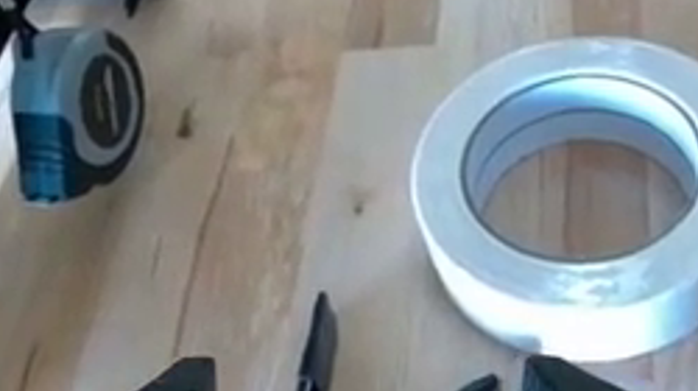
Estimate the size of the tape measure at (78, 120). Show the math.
Actual size ≈ 6.6 cm
Endpoints: (78, 29), (78, 196)
Size in pixels = 196 - 29 = 167 px
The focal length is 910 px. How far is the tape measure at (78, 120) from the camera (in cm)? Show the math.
Depth = focal length × actual size / size in pixels = 910 × 6.6 / 167 = 36.0 cm
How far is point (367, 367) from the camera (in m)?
0.33
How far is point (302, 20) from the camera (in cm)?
44.1
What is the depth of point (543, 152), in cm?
35.7
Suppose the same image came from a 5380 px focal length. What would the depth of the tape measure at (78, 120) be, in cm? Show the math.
Depth = focal length × actual size / size in pixels = 5380 × 6.6 / 167 = 212.6 cm
